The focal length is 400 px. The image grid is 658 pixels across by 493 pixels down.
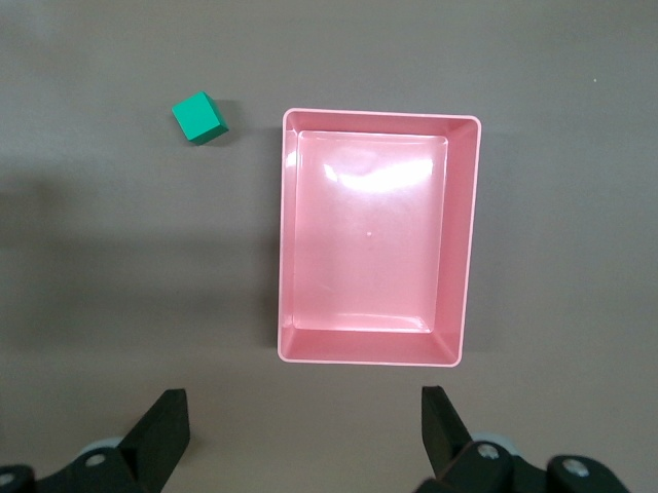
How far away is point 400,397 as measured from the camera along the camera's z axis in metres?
0.63

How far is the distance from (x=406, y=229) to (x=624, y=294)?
14.02 inches

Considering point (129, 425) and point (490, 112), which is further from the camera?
point (129, 425)

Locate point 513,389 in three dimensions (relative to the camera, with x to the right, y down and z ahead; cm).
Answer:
(29.1, 22.6, 63.1)

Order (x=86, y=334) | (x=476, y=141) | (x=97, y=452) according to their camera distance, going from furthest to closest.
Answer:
1. (x=86, y=334)
2. (x=476, y=141)
3. (x=97, y=452)

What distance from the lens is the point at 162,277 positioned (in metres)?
0.60

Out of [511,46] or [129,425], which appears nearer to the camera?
[511,46]

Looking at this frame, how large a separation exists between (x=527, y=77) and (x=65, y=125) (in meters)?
0.67

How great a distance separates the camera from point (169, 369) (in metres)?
0.62

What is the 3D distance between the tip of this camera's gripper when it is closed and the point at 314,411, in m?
0.51

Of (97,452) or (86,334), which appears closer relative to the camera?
(97,452)

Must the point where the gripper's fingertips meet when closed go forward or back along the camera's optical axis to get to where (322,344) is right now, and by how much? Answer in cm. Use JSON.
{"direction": "forward", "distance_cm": 40.4}

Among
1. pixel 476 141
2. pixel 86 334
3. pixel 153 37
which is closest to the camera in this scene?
pixel 476 141

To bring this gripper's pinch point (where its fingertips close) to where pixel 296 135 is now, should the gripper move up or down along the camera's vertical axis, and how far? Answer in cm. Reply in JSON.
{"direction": "up", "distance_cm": 22.1}

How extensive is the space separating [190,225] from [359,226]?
0.25m

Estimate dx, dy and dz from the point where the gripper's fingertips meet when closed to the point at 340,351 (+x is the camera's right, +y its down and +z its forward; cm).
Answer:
(2.4, 8.3, 38.5)

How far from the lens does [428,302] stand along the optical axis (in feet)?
2.00

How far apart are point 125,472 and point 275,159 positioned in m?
0.52

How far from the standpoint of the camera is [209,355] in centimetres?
62.1

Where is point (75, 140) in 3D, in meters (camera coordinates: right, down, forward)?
(-0.372, -0.157, 0.574)

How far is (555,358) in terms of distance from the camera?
0.62 m

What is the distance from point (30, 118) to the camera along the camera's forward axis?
0.57 meters

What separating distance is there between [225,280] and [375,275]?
228 mm

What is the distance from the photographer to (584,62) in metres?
0.56

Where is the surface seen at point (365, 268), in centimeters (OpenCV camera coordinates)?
(5.2, 3.1, 60.3)

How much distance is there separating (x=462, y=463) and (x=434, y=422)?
30 mm

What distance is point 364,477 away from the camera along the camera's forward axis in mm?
651
